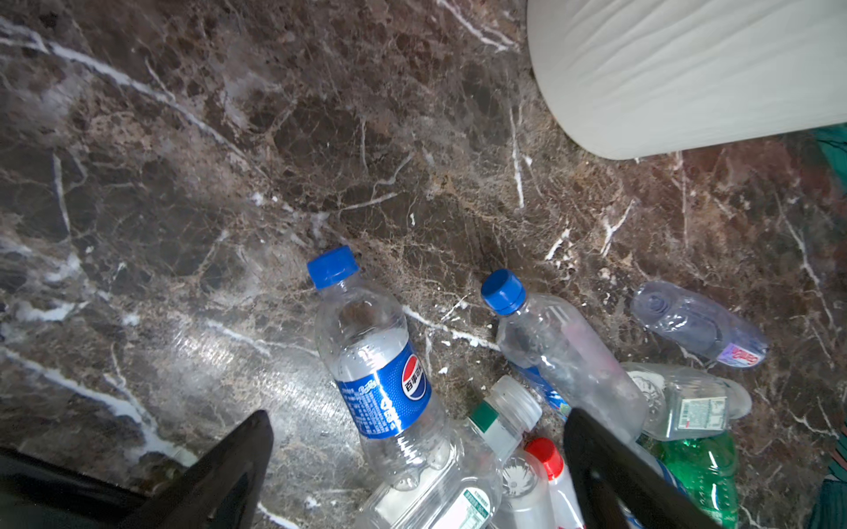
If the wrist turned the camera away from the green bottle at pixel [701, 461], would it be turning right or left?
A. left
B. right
A.
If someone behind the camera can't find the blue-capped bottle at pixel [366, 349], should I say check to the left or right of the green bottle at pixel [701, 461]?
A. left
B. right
A.
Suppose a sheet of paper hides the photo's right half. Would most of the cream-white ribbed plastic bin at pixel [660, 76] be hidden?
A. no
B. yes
B.
